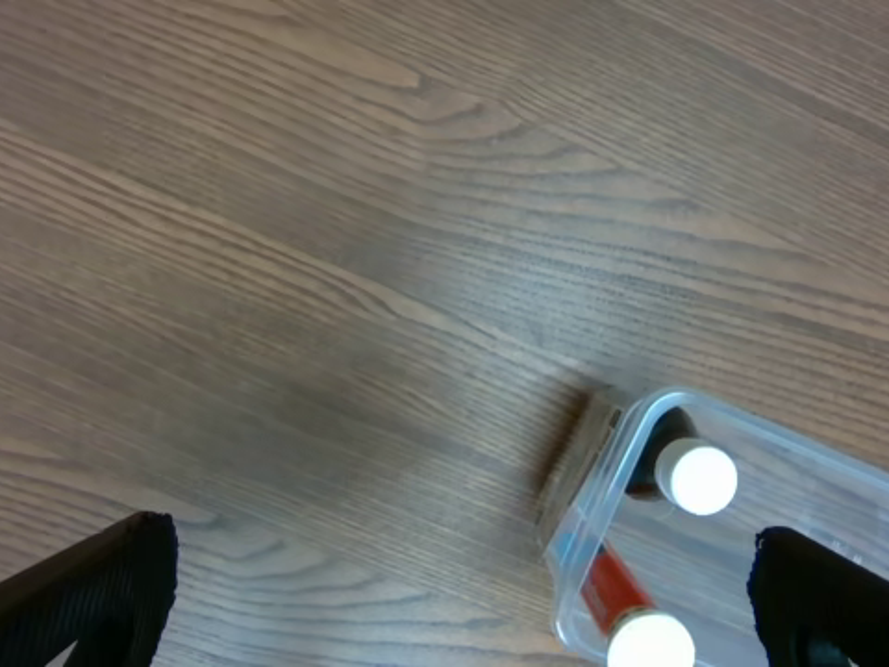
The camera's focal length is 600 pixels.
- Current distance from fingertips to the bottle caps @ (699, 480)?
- Distance is 0.192 m.
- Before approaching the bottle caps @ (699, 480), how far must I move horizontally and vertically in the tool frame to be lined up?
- It's 0.102 m right and 0.096 m down.
